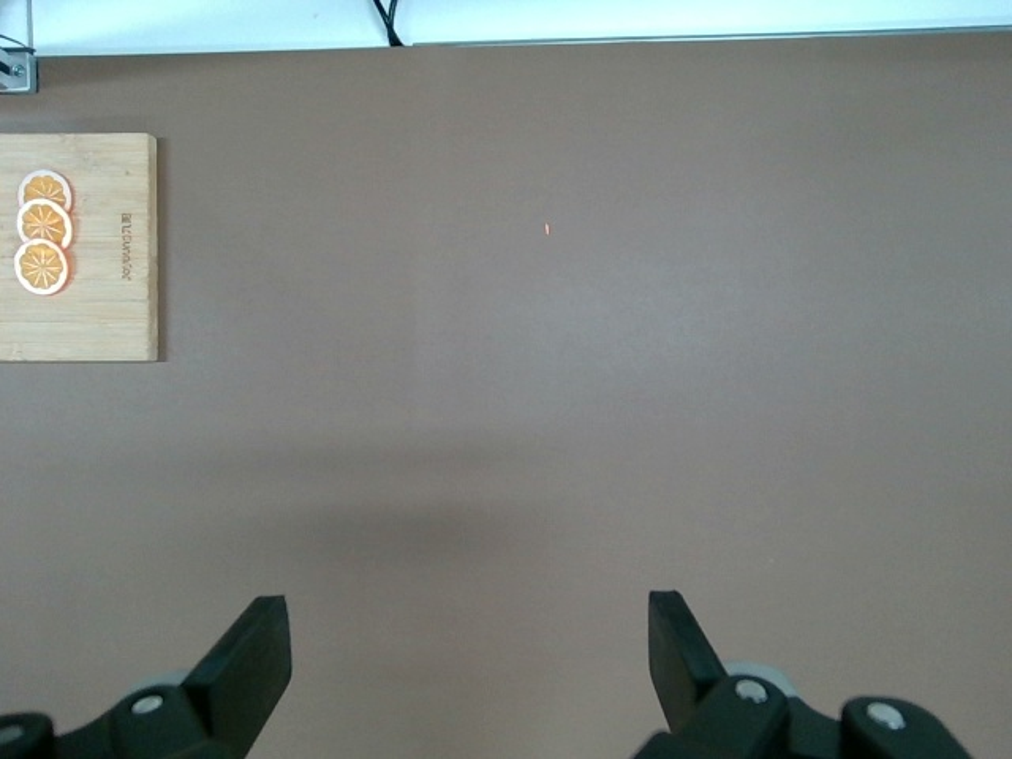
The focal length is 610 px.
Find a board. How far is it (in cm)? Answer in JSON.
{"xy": [103, 315], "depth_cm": 63.7}
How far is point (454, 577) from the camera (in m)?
0.638
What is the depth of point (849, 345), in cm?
62.0
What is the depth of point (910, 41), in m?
0.613
